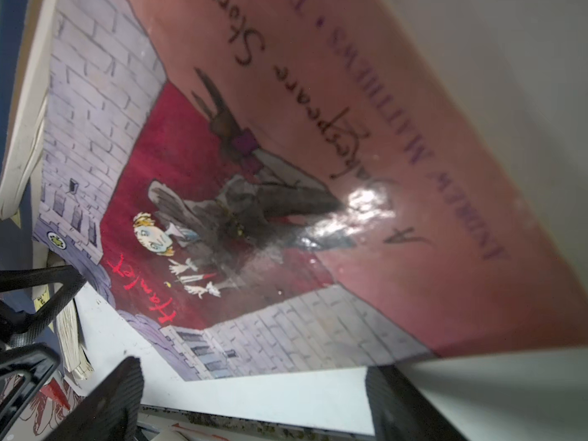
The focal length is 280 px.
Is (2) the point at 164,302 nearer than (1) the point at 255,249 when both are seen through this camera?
No

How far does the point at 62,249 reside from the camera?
0.522ft

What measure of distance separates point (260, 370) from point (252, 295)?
0.164 feet

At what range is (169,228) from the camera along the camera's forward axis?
104 mm

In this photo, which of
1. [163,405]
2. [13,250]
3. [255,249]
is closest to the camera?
[255,249]

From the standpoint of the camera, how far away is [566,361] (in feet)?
0.244

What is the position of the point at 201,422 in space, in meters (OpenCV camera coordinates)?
(-0.080, 0.159, 0.234)

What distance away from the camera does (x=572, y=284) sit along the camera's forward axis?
0.210ft

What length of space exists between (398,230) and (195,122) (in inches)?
2.33

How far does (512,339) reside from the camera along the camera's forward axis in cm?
7.6

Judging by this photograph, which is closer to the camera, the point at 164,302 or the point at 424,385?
the point at 424,385

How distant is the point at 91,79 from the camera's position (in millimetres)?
79

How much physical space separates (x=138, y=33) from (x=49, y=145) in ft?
0.250

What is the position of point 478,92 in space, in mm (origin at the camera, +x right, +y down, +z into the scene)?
(33, -22, 56)

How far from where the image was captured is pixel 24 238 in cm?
17.0

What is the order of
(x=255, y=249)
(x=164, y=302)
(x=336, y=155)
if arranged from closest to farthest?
(x=336, y=155)
(x=255, y=249)
(x=164, y=302)

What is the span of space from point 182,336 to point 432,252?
0.138m

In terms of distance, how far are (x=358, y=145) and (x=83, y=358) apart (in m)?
0.420

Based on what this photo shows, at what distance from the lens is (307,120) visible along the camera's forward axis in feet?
0.212

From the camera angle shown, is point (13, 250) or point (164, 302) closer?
point (164, 302)

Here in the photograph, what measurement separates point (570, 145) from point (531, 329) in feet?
0.130

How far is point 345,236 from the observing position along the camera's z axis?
7.8 cm

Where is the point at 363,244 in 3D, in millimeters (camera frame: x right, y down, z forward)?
(17, 6, 77)
